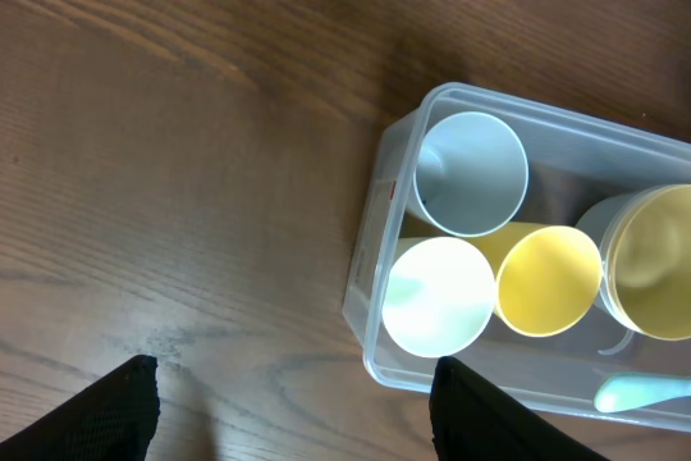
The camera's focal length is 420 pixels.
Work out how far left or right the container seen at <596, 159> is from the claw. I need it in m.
right 0.231 meters
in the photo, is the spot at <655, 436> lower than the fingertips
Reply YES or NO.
YES
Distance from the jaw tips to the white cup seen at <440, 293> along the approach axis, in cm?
15.0 centimeters
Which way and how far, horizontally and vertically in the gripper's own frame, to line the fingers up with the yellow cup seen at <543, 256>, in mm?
right 171 millimeters, then down 67 millimeters
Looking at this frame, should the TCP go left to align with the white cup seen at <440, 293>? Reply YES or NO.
NO
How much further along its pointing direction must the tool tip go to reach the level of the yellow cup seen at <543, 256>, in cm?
17.4 centimeters
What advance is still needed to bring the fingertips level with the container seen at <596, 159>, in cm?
23.3 centimeters
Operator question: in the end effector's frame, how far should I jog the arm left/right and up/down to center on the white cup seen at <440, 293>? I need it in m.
right 0.096 meters, then down 0.081 meters
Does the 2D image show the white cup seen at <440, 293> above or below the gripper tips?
above
